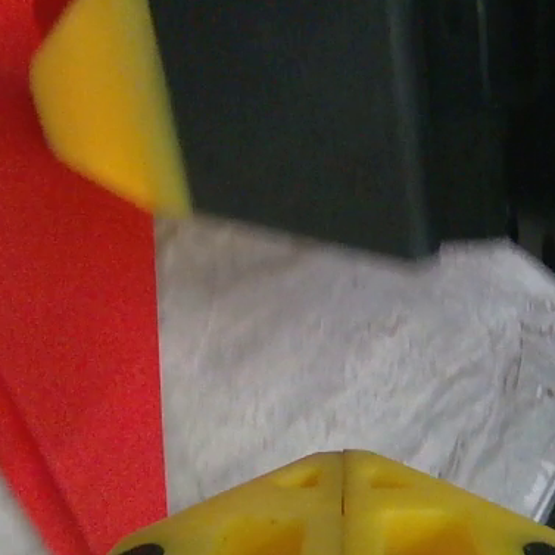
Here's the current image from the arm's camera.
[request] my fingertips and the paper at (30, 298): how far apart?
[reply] About 2.5 inches.
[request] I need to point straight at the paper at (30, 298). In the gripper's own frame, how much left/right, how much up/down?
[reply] Left 2.2 inches, up 0.8 inches.
